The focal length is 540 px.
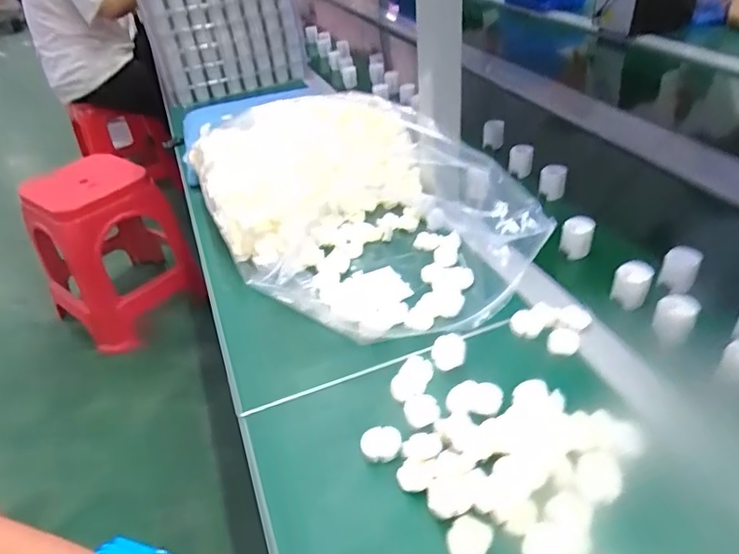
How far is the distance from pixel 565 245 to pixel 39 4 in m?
2.285

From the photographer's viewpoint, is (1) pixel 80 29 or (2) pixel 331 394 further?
(1) pixel 80 29

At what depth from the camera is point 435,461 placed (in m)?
0.390

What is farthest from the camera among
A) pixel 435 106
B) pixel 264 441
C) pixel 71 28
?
pixel 71 28

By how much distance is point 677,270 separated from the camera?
21.37 inches

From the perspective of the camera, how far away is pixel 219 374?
1452mm

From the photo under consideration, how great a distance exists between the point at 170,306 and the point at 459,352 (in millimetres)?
1279

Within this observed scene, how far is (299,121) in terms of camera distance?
0.729m

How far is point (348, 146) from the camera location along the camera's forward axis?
710 mm

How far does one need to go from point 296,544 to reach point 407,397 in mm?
140

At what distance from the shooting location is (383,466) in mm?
404

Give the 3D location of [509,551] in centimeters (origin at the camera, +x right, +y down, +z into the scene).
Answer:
(9.1, 17.7, 34.7)

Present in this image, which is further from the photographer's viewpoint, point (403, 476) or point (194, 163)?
point (194, 163)

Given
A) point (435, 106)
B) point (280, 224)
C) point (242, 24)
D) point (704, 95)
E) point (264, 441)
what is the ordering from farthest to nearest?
point (704, 95) → point (242, 24) → point (435, 106) → point (280, 224) → point (264, 441)

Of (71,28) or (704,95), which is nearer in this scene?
(704,95)

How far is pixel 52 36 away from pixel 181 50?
1.310 m

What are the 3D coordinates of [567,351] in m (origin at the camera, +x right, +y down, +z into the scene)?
(0.177, 0.066, 0.480)

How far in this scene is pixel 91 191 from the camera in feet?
5.032

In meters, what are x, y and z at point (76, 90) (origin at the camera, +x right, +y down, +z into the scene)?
(-1.150, -0.733, 2.108)

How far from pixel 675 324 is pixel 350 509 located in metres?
0.339

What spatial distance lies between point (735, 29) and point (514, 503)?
142.5 cm

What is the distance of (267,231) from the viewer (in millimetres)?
611

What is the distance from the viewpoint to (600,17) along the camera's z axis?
52.30 inches
